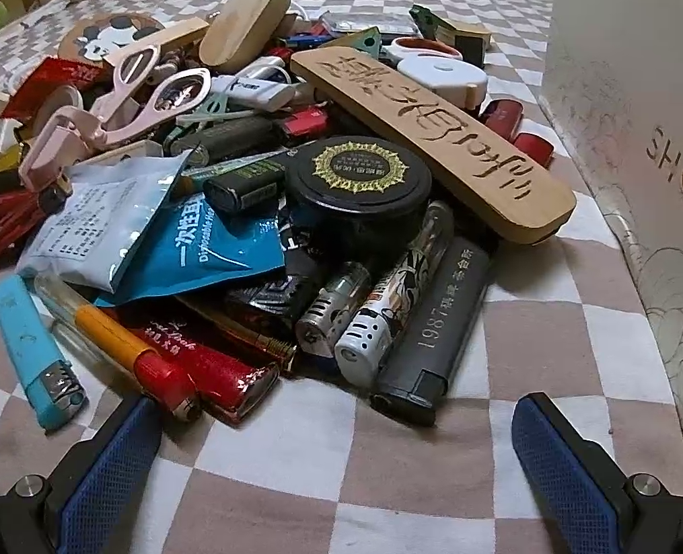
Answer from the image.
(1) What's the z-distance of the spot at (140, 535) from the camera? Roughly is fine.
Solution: 0.08 m
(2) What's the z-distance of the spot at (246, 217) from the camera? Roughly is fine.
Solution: 0.14 m
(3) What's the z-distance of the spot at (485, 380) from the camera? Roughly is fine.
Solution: 0.12 m
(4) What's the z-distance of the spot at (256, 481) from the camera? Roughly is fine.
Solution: 0.10 m
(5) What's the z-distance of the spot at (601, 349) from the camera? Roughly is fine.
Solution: 0.12 m
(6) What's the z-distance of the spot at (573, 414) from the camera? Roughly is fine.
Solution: 0.10 m
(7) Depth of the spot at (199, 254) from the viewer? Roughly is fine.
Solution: 0.13 m
